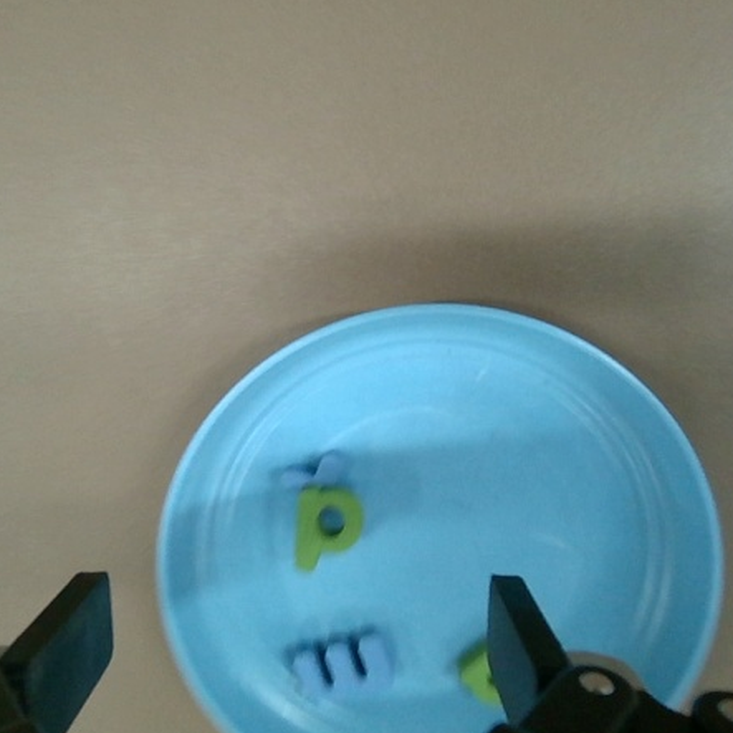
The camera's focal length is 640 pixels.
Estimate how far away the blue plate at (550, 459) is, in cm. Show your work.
Actual size ≈ 19.6 cm
Opposite edges: (159, 531), (720, 531)
Size in the image = 720 - 159 = 561 px
Depth = focal length × actual size / size in the image = 640 × 19.6 / 561 = 22.4 cm
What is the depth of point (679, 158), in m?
0.226
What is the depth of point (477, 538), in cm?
24.9
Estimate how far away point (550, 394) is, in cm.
23.4
